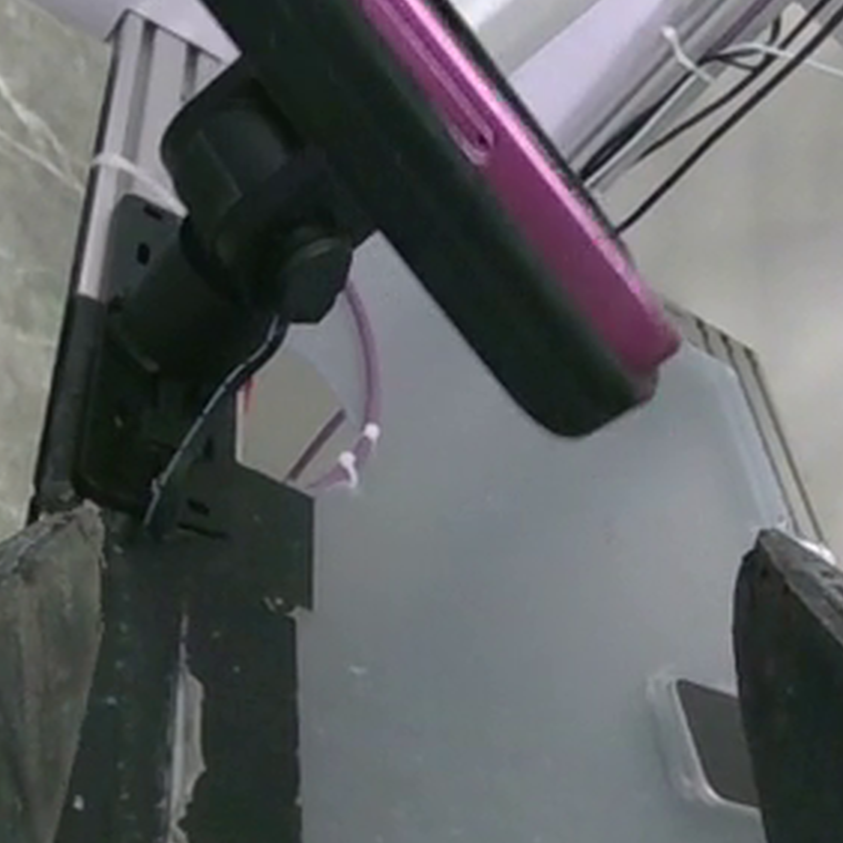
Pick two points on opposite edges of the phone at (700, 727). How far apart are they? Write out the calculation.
Physical size: about 6.5 cm
Edge pixels: (691, 682), (717, 805)
Size in pixels = sqrt((717 - 691)^2 + (805 - 682)^2) = 126 px
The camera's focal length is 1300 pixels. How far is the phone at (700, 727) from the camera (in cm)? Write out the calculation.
Distance = focal length * physical size / size in pixels = 1300 * 6.5 / 126 = 67.1 cm
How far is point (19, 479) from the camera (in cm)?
49.7
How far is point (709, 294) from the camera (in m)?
1.195
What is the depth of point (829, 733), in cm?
10.9
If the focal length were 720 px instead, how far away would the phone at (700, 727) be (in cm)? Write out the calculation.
Distance = focal length * physical size / size in pixels = 720 * 6.5 / 126 = 37.1 cm
